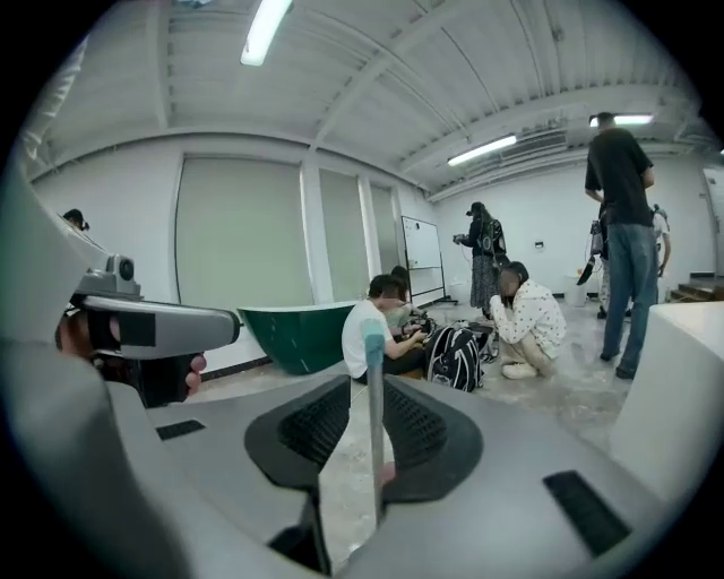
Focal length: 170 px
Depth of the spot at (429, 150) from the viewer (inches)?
92.8 in
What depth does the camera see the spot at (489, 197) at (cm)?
300.9 cm
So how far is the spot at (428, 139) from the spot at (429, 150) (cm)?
19.7 cm
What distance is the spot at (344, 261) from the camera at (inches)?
101.2 in
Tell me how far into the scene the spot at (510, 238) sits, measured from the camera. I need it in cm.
288.2 cm
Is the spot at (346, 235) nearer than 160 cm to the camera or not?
no
